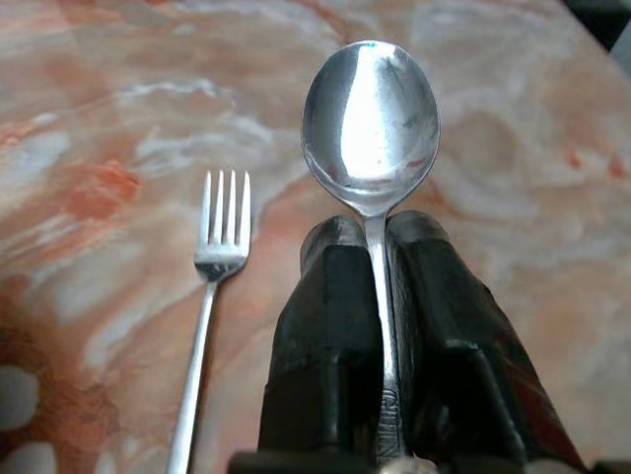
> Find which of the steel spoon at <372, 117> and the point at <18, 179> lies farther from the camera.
That's the point at <18, 179>.
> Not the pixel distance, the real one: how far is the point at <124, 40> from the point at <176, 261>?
It comes to 0.237 m.
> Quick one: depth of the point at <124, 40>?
The depth is 0.319 m.
